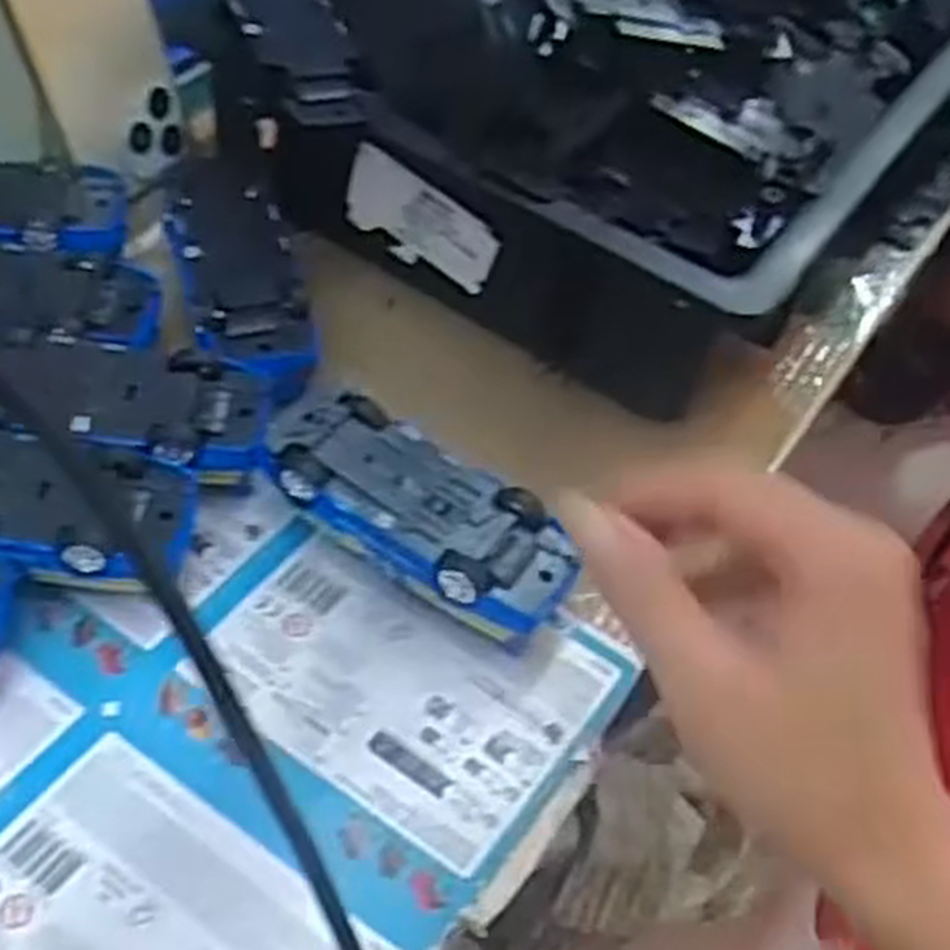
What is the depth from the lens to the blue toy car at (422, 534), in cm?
47.0
